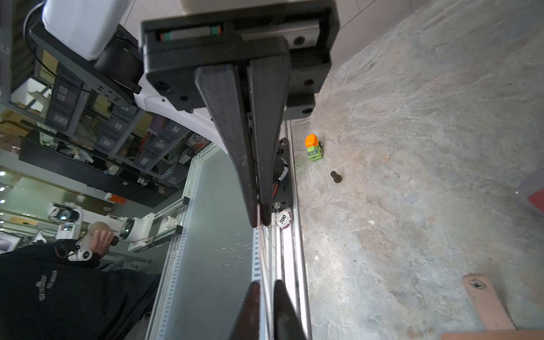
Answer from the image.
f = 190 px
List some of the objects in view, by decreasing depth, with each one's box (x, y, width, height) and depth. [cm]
- white poker chip: [276, 210, 16, 19], 43.3 cm
- green orange toy car: [305, 134, 18, 27], 42.9 cm

